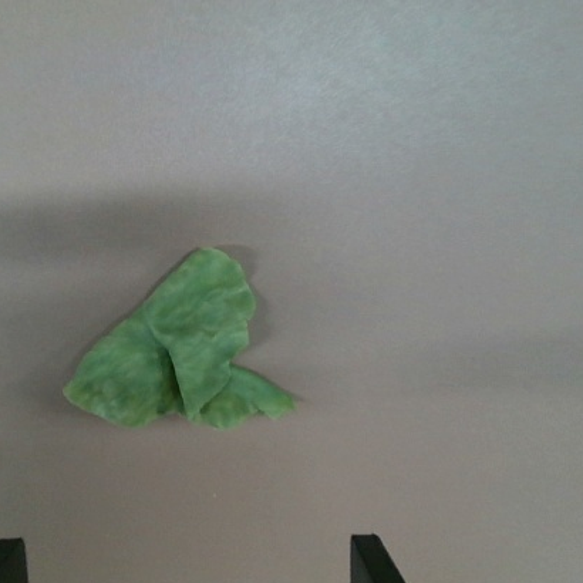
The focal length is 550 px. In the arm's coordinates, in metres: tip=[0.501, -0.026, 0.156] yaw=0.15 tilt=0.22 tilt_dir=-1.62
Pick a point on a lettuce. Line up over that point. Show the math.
Lettuce: at (181, 349)
Going straight down, the gripper lands at: (215, 362)
Offset right in the picture ≈ -0.019 m
Offset up in the picture ≈ 0.008 m
Picture right, in the arm's axes = (cos(yaw), sin(yaw)) = (cos(0.15), sin(0.15)) = (0.989, 0.149)
Picture up, in the arm's axes = (-sin(yaw), cos(yaw)) = (-0.149, 0.989)
Move = offset right × picture right + offset up × picture up = -0.019 × (0.989, 0.149) + 0.008 × (-0.149, 0.989) = (-0.020, 0.005) m
New position = tip + move = (0.501, -0.026) + (-0.020, 0.005) = (0.481, -0.021) m
Length of the move = √((-0.020)² + 0.005²) = 0.021 m
Already lined up (within 0.02 m)? 0.021 ≥ 0.02, so no
